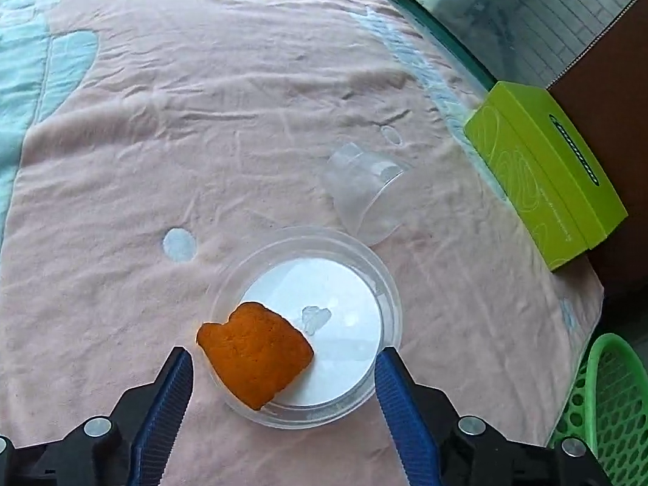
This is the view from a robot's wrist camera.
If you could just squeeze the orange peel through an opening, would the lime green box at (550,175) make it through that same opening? No
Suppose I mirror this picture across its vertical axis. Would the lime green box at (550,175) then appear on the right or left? Left
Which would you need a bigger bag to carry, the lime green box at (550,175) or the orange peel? The lime green box
